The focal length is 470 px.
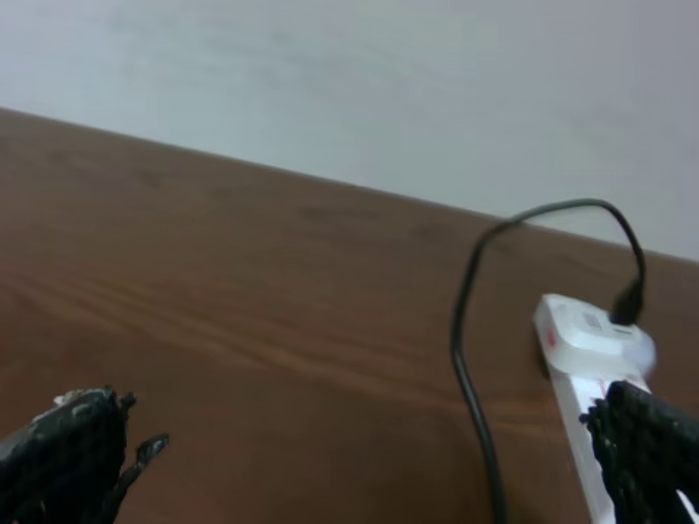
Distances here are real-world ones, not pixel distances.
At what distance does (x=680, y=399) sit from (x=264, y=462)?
0.33 m

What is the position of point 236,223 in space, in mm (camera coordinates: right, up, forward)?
(-119, 41, 499)

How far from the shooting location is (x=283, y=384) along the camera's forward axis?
321mm

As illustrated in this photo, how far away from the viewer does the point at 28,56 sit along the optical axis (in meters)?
0.61

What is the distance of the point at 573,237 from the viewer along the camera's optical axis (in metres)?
0.58

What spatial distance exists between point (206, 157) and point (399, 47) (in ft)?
0.95

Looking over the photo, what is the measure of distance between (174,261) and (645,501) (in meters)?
0.41

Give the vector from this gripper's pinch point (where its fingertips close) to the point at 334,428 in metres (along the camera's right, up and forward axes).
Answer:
(-0.010, -0.070, 0.202)

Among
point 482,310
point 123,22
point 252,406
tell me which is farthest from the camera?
point 123,22

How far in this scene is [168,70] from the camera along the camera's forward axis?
594 millimetres

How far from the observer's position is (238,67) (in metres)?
0.58

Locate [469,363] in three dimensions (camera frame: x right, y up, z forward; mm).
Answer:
(93, -78, 365)

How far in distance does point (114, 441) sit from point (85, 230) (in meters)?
0.42

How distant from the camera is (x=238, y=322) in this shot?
0.37 metres

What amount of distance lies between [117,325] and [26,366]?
61mm

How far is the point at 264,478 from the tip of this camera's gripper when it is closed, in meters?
0.19

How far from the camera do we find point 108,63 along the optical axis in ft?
1.97

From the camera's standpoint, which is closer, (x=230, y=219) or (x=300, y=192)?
(x=230, y=219)

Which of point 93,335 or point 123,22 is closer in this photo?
point 93,335

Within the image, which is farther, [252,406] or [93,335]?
[93,335]

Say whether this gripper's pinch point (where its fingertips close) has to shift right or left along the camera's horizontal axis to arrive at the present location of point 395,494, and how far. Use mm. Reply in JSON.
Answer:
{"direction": "right", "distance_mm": 26}

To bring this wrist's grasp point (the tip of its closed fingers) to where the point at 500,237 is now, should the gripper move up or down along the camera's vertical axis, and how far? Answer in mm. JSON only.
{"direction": "up", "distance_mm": 63}

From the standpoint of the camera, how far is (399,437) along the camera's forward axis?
0.30 metres

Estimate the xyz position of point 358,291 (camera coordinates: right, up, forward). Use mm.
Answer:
(9, -27, 427)

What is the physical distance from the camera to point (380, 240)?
0.51 m

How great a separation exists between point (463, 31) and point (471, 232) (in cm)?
22.4

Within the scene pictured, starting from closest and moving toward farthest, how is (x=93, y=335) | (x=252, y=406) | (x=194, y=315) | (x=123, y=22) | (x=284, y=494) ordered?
(x=284, y=494) → (x=252, y=406) → (x=93, y=335) → (x=194, y=315) → (x=123, y=22)
